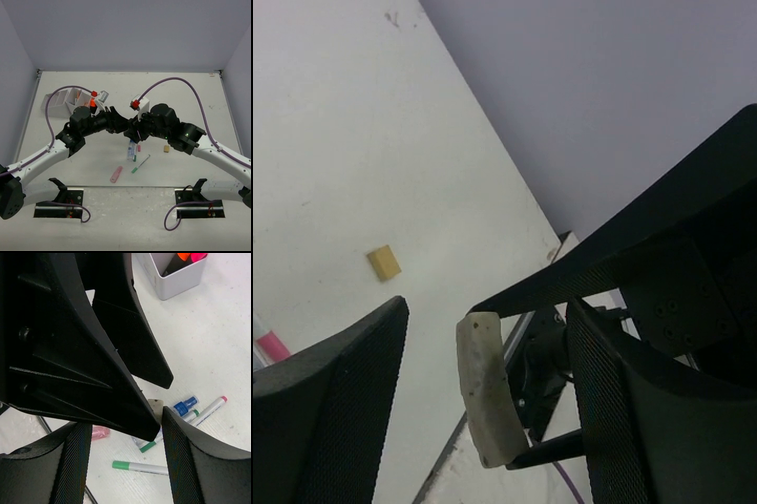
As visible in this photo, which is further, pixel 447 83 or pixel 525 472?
pixel 447 83

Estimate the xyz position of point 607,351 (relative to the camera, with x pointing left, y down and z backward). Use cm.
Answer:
(-2.4, 2.3, -9.4)

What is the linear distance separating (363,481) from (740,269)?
0.134 m

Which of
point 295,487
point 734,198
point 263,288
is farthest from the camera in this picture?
point 263,288

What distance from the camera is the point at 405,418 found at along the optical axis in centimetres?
38.8

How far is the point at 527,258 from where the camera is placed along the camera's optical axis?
0.648m

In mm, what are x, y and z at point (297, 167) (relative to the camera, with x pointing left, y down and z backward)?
(196, -80, -384)

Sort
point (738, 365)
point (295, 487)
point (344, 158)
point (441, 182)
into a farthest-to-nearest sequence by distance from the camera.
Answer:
point (441, 182) > point (344, 158) > point (738, 365) > point (295, 487)

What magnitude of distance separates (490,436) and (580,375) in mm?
42

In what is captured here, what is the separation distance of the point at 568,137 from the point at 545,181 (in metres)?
0.090

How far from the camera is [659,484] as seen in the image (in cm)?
6.7

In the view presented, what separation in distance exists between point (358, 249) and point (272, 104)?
15.7cm

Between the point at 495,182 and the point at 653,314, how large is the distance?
1.628ft

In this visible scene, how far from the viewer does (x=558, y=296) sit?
0.545 feet

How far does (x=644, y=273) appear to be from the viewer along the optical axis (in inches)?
6.95

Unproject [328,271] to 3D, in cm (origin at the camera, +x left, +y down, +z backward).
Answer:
(16.3, 1.8, -37.5)

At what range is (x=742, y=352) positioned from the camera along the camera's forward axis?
14.9cm

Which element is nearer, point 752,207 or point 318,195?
point 752,207

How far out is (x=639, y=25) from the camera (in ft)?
1.926

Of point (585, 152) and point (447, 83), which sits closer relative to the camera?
point (447, 83)

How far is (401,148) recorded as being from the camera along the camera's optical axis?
0.504m

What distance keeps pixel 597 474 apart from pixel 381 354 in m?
0.067

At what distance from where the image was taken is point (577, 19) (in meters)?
0.611
